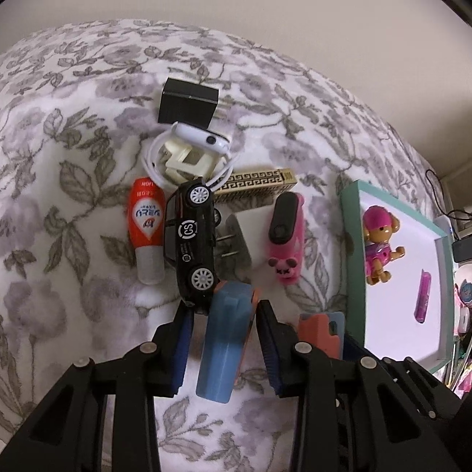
Query: Sliding the black toy car at (192,218) away from the toy dog at (379,225)? Push it left or right, as the camera sees it? Return JSON.
Result: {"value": "left"}
Query: Starting your eye at the toy dog at (379,225) in the image and moving it to the black toy car at (192,218), does your gaze move right or left? Return JSON.
Result: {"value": "left"}
